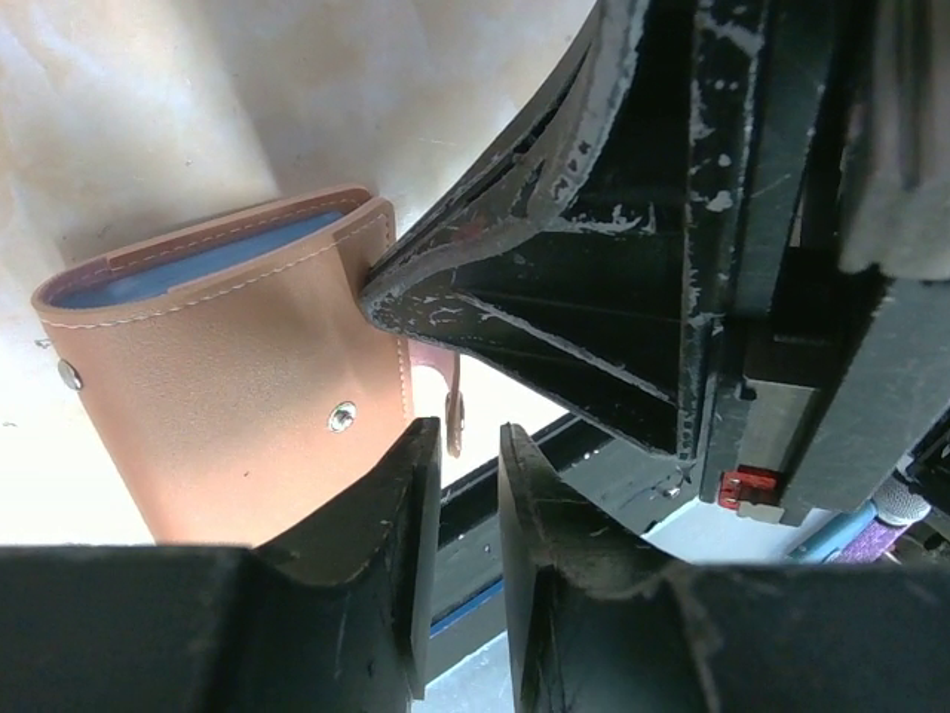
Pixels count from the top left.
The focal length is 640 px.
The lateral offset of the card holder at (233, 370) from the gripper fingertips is 49 mm left.
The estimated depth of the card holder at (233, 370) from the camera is 135 mm.
